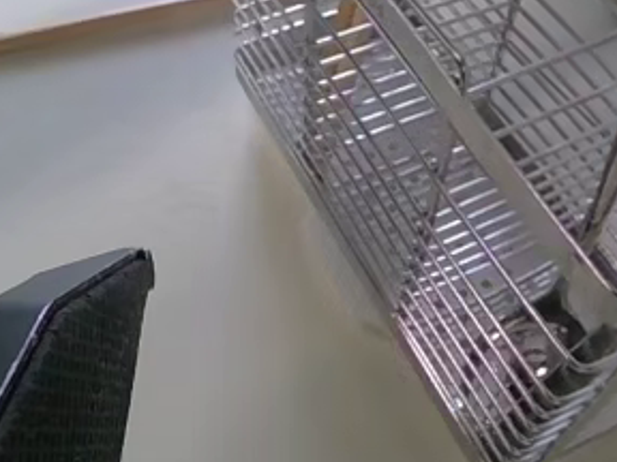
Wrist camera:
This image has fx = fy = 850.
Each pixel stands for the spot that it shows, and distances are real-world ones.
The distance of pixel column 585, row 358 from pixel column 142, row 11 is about 26.8 centimeters.
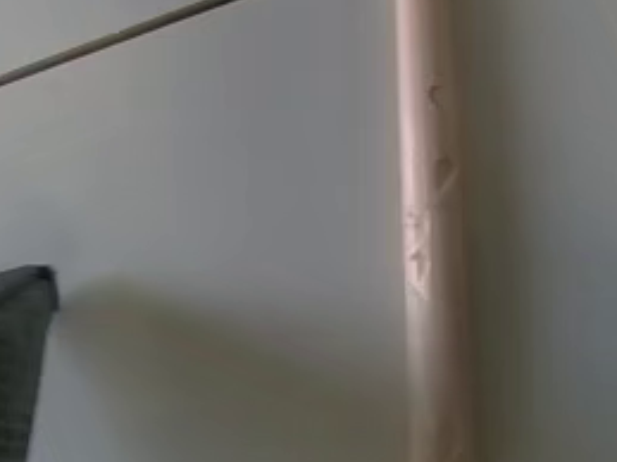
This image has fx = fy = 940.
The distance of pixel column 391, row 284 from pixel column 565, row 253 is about 1.9 centimeters.
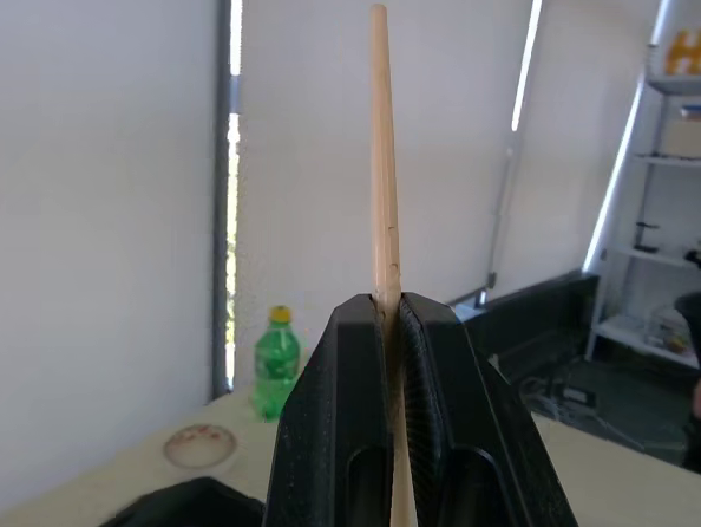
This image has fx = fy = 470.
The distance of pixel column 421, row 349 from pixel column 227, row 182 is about 85.5 centimeters.
